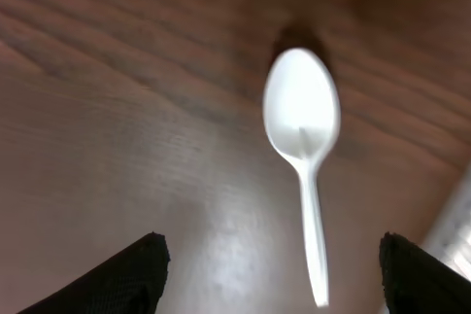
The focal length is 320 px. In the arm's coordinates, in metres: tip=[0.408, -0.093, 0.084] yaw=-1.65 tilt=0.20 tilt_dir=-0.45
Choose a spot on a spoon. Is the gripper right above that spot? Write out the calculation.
Spoon: at (304, 149)
Spot straight below the gripper: (257, 157)
Gap right in the image ≈ 0.025 m
Gap up in the image ≈ 0.007 m
Image right, in the arm's axes = (cos(yaw), sin(yaw)) = (cos(-1.65), sin(-1.65)) = (-0.079, -0.997)
Image up, in the arm's axes = (-sin(yaw), cos(yaw)) = (0.997, -0.079)
Move = gap right · image right + gap up · image up = 0.025 · (-0.079, -0.997) + 0.007 · (0.997, -0.079) = (0.005, -0.025) m
Target = tip + move = (0.408, -0.093) + (0.005, -0.025) = (0.413, -0.118) m
Distance to move = √(0.005² + (-0.025)²) = 0.025 m
Lined up (within 0.02 m)? 0.025 ≥ 0.02, so no
